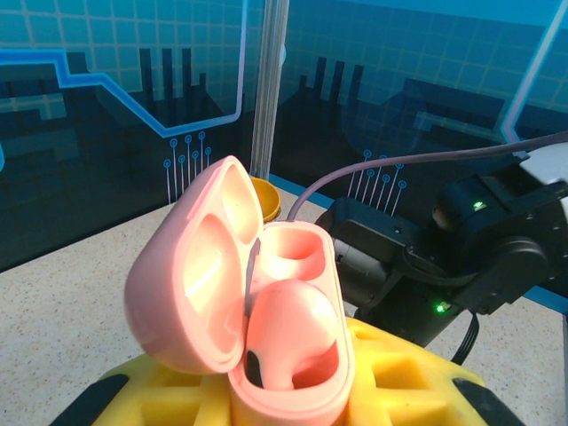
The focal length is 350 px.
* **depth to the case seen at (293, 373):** 6.5 cm
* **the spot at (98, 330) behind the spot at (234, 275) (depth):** 36.3 cm
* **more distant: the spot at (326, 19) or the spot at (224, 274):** the spot at (326, 19)
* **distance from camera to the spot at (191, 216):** 6.2 cm
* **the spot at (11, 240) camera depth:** 49.9 cm
